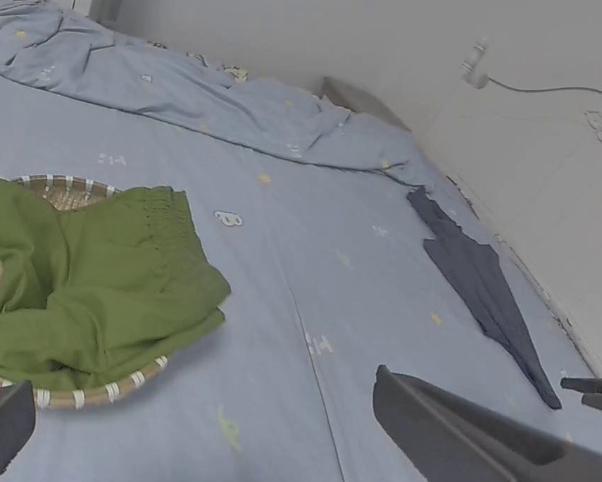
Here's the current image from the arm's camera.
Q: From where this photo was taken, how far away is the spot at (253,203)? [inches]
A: ~27.1 in
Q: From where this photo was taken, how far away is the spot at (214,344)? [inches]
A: ~16.9 in
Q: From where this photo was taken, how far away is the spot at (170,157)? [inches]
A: ~25.6 in
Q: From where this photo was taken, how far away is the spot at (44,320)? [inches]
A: ~9.3 in
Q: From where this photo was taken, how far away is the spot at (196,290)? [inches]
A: ~12.9 in
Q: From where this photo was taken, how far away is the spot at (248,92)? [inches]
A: ~38.0 in
